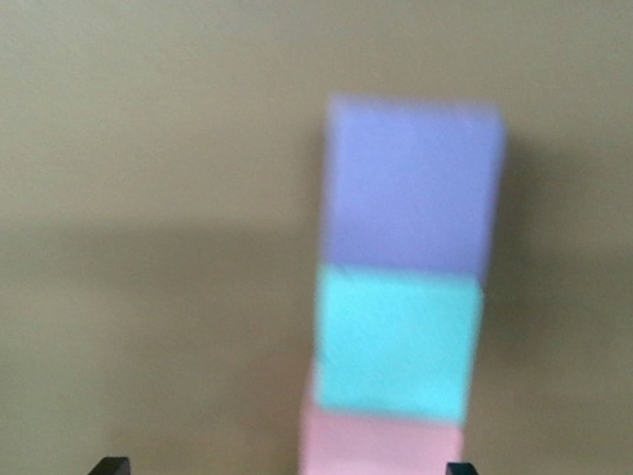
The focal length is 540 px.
Prompt: With y pointing up, when moving the mouse from the purple block at pixel x=410, y=187 to the light blue block at pixel x=399, y=342, is the vertical offset negative or positive?
a. negative
b. positive
Response: a

Prompt: If you rotated this photo by 180 degrees, would the purple block at pixel x=410, y=187 be the higher of the two, compared with the light blue block at pixel x=399, y=342?
a. no
b. yes
Response: a

